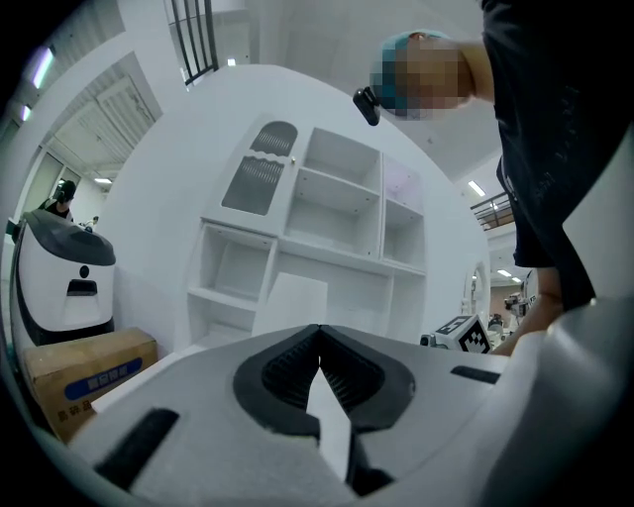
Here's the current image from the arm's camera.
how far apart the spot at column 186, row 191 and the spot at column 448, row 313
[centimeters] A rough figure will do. Around 195 centimeters.
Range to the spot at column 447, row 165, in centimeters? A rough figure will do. Around 369 centimeters.
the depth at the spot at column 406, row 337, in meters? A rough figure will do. Around 0.63 meters.
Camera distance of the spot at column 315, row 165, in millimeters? Around 862 millimeters.
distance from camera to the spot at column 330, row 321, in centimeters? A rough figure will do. Around 73 centimeters.
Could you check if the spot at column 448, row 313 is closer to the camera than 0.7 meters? No.
